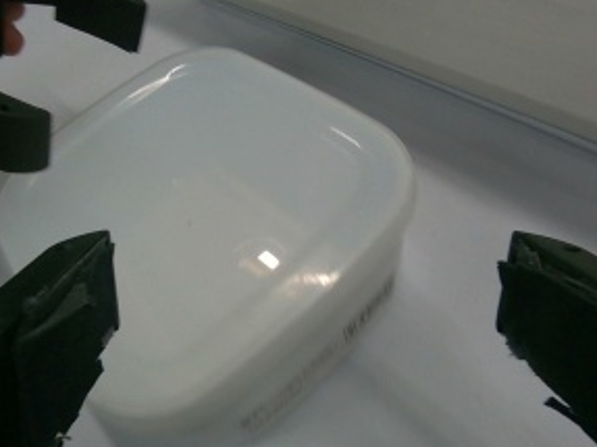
[request] distance from camera to the spot at pixel [165, 5]? No need to be exact. Tell me briefly.
[reply] It's about 13 inches away.
[request] The spot at pixel [258, 371] is how far from the camera? No need to be exact. Tell me briefly.
[reply] Roughly 6 inches from the viewpoint.
[request] Depth of the spot at pixel [246, 400] from the viewer? No need to be exact. Tell me briefly.
[reply] Looks like 6 inches.
[request] Estimate, in the real 3D scene, the distance from the spot at pixel [258, 371] to the spot at pixel [568, 229]. No need to be exact. Tell me briefly.
[reply] Somewhere around 5 inches.
[request] Please determine how far apart the spot at pixel [554, 200] and the spot at pixel [246, 400] are. No need to be exact. Tell me briefly.
[reply] 6 inches or so.
